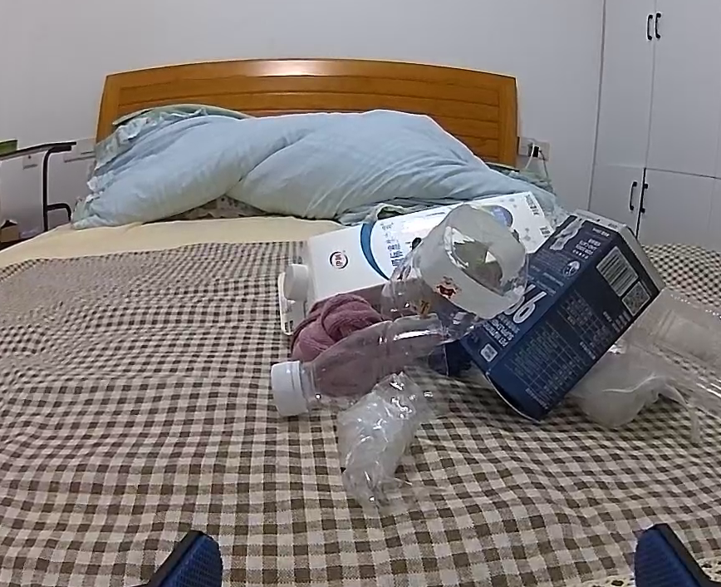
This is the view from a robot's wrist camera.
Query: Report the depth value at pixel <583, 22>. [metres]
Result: about 2.05 metres
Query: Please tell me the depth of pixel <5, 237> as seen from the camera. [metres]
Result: about 1.67 metres
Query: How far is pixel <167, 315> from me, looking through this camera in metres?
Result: about 0.51 metres
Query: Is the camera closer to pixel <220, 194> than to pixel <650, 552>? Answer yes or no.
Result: no
